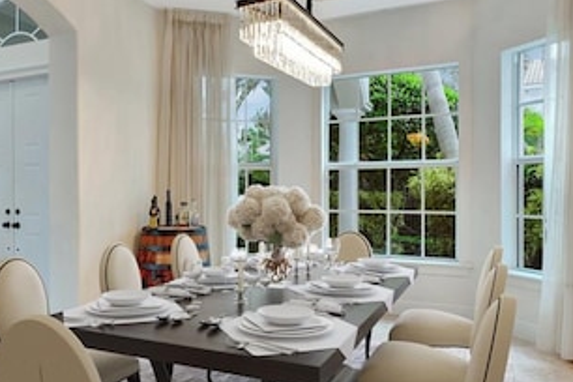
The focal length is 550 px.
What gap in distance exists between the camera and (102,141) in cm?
420

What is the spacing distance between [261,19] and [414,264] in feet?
9.99

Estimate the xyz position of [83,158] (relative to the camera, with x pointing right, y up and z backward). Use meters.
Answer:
(-1.53, 0.25, -3.98)

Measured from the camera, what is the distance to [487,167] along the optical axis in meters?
4.82

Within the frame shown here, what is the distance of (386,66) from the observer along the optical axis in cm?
521

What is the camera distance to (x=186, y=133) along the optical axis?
4.98m

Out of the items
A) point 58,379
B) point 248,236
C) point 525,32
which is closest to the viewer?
point 58,379

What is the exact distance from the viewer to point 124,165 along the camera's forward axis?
4.49m

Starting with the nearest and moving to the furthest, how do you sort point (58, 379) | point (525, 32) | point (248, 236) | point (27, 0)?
1. point (58, 379)
2. point (248, 236)
3. point (27, 0)
4. point (525, 32)

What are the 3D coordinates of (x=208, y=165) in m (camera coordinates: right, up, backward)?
(-0.74, 0.23, -5.06)

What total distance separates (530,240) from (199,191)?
2748 millimetres

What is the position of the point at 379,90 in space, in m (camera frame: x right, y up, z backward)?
(0.83, 0.94, -5.34)

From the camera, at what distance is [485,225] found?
4.84 m

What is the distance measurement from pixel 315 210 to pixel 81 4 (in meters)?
2.65

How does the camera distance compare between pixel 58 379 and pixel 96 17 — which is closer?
pixel 58 379

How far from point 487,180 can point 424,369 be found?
279cm

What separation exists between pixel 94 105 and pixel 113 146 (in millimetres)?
388

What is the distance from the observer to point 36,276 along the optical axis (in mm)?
2400

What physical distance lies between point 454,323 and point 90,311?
1921 millimetres

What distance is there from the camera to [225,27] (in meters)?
5.15

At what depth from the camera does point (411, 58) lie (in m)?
5.15

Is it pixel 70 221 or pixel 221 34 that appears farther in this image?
pixel 221 34
